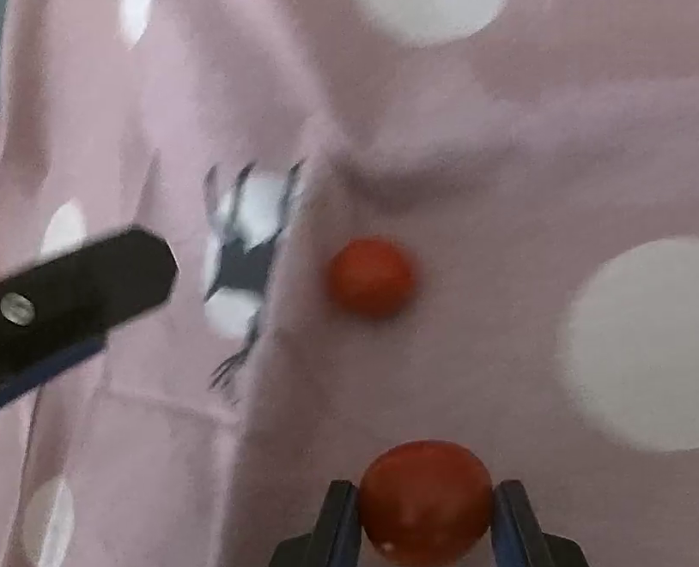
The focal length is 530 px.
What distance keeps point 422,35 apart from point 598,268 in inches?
4.93

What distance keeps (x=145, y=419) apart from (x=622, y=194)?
223mm

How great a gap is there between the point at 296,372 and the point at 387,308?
0.126ft

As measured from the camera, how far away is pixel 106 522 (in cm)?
21.2

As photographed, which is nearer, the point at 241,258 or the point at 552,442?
the point at 552,442

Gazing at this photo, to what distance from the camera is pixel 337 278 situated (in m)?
0.183

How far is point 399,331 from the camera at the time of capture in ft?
0.606

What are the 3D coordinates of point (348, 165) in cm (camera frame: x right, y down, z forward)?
(-0.1, -4.5, 20.1)

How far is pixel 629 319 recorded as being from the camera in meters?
0.143

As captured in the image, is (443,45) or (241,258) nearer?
(443,45)

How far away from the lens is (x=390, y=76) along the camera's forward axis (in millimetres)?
206

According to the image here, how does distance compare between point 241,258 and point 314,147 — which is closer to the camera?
point 314,147

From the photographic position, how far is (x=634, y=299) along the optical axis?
0.146 m

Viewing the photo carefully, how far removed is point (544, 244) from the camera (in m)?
0.173

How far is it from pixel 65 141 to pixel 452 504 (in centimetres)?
35.8

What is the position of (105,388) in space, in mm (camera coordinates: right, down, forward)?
(-134, 52, 262)

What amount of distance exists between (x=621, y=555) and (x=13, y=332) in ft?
0.471

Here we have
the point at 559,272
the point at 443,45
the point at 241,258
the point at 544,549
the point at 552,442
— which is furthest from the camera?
the point at 241,258

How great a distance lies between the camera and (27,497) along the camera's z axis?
0.257 m

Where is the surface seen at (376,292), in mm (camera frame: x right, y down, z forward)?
(9, 3, 179)

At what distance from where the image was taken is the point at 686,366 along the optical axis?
4.96 inches

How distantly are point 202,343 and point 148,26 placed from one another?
0.587 ft

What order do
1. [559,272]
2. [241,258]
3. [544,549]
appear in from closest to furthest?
1. [544,549]
2. [559,272]
3. [241,258]
